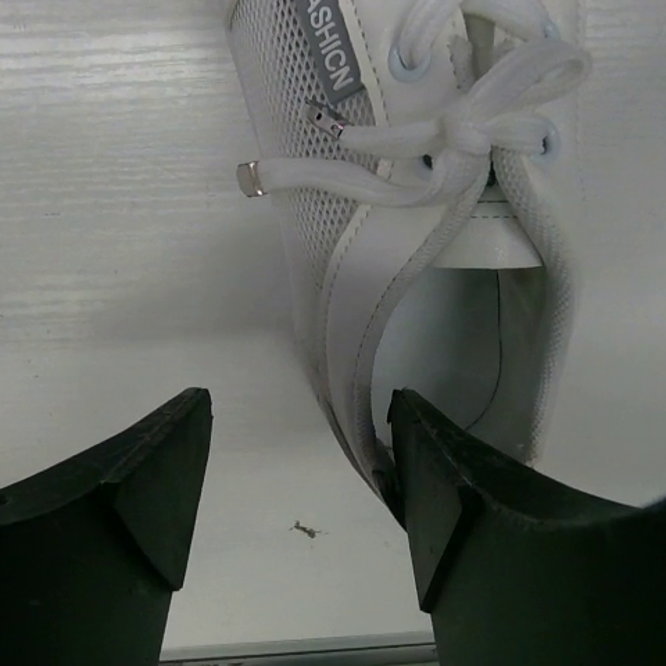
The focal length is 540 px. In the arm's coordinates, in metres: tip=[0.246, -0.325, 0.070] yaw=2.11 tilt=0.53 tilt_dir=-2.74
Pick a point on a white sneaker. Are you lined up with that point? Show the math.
White sneaker: at (434, 290)
Going straight down, the gripper lands at: (292, 330)
Error right in the image ≈ 0.051 m
Error up in the image ≈ 0.015 m
Image right, in the arm's axes = (cos(yaw), sin(yaw)) = (cos(2.11), sin(2.11)) = (-0.513, 0.858)
Image up, in the arm's axes = (-sin(yaw), cos(yaw)) = (-0.858, -0.513)
Move = error right × image right + error up × image up = 0.051 × (-0.513, 0.858) + 0.015 × (-0.858, -0.513) = (-0.039, 0.036) m
Target = tip + move = (0.246, -0.325) + (-0.039, 0.036) = (0.207, -0.289) m
Length of the move = √((-0.039)² + 0.036²) = 0.053 m
Lined up (within 0.02 m)? 0.053 ≥ 0.02, so no
